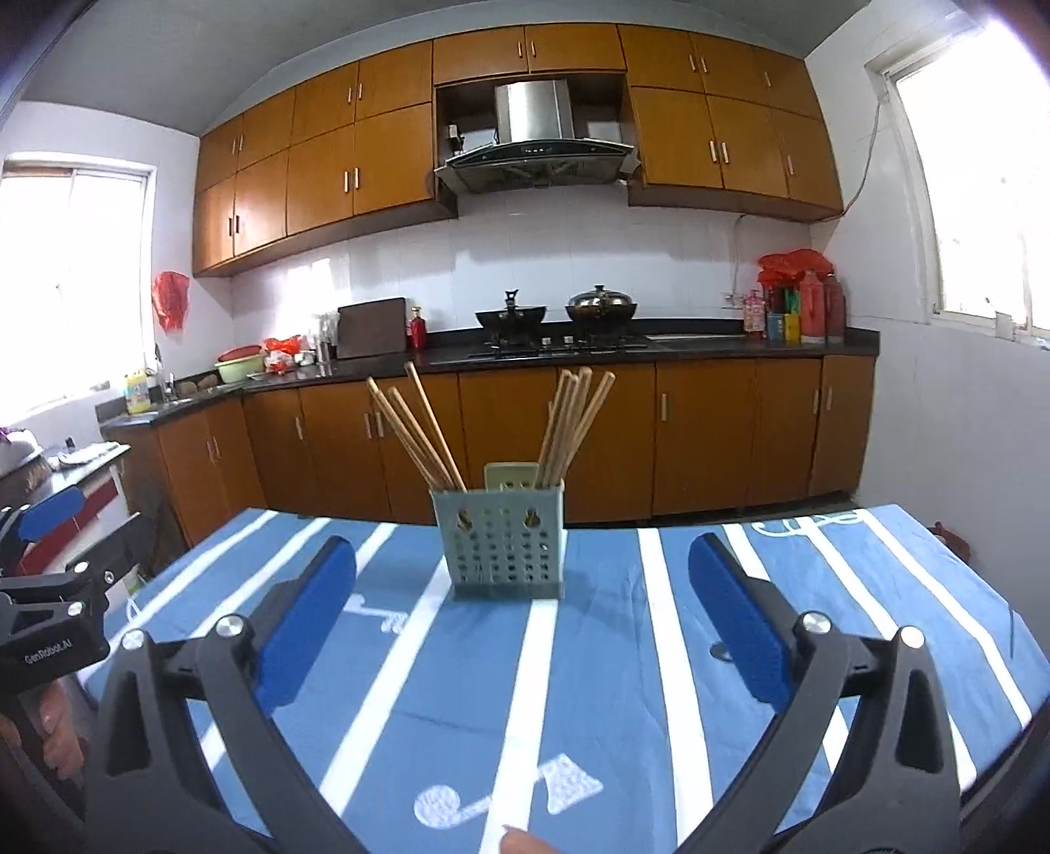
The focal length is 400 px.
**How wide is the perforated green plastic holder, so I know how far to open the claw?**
~12.8 cm

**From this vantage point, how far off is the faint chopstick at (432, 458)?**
~37.1 cm

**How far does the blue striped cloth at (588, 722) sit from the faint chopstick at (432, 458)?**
~27.7 cm

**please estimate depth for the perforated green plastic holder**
~40.6 cm

